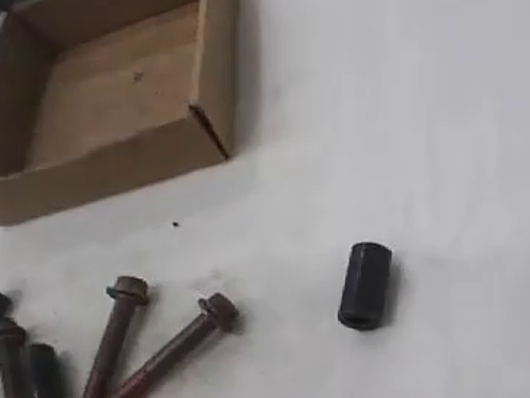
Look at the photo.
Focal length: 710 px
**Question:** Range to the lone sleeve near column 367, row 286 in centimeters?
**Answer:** 28.6 cm.

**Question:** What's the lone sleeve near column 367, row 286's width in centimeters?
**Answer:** 1.9 cm.

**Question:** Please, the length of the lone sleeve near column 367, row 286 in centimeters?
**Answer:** 3.6 cm.

